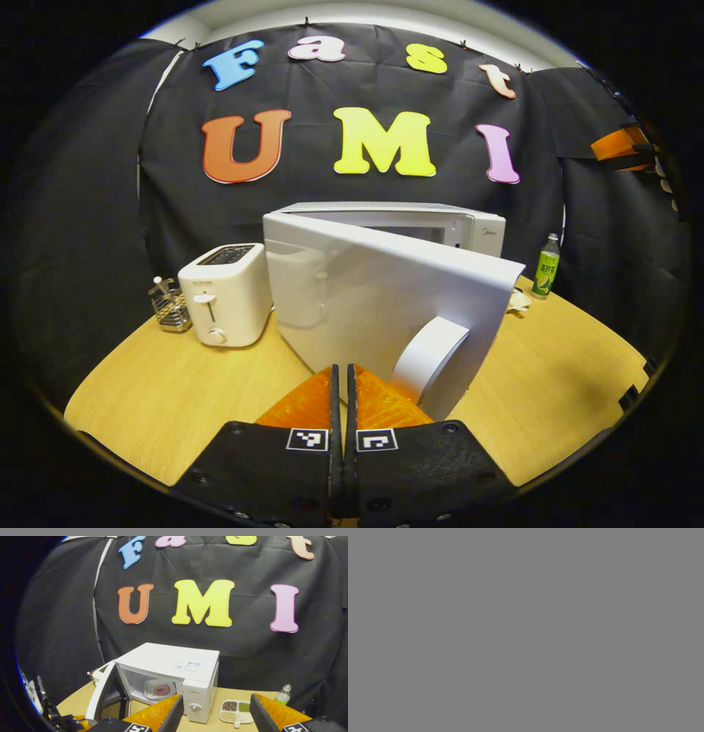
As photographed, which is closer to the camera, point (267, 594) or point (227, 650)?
point (267, 594)

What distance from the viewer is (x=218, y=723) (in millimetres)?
409

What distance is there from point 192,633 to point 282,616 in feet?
1.814

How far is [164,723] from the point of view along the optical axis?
8.4 cm

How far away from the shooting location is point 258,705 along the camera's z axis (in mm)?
89

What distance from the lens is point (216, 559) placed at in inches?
26.23

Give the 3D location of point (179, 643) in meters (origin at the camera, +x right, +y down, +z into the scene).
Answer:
(0.032, 0.066, 0.871)

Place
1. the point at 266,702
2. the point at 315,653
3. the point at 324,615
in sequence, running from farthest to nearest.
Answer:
the point at 315,653, the point at 324,615, the point at 266,702

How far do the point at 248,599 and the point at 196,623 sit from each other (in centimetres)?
34.8

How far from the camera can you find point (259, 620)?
2.030ft

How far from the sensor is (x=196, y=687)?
1.209 feet

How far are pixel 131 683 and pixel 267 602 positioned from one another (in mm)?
864

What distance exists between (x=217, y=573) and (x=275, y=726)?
0.819 m

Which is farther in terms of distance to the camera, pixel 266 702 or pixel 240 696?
pixel 240 696

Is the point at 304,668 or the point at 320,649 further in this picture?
the point at 304,668

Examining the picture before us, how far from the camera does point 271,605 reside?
0.571 m

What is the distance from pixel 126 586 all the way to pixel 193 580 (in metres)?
0.549

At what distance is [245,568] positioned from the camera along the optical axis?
0.604 metres

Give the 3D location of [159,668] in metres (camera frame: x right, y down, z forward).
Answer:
(-0.058, 0.145, 0.486)

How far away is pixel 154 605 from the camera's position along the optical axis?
886mm

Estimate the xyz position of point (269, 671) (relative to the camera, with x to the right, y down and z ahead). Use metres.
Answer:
(0.565, 0.258, 0.629)

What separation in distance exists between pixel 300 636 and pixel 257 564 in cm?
54.3

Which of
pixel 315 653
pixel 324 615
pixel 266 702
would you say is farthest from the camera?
pixel 315 653
